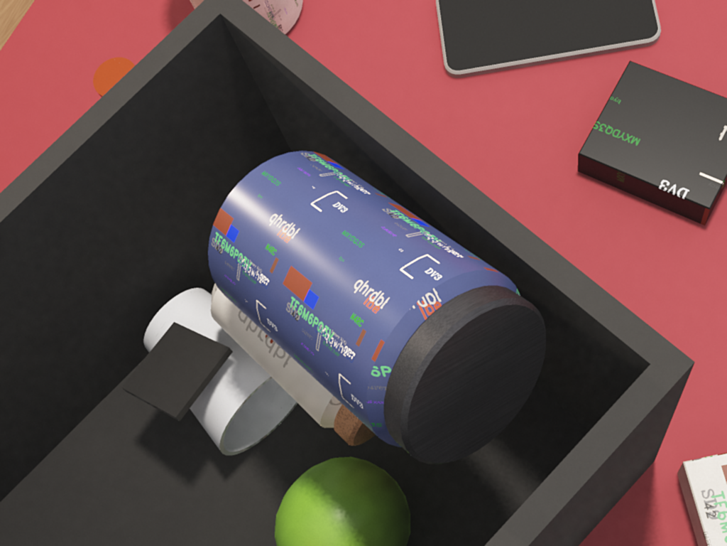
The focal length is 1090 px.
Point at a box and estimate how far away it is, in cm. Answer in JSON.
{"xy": [661, 143], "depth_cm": 69.3}
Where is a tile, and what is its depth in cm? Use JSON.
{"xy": [177, 370], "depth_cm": 63.2}
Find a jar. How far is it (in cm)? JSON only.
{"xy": [378, 306], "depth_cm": 44.2}
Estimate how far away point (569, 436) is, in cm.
66.3
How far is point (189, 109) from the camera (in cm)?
58.5
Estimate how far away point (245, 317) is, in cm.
59.2
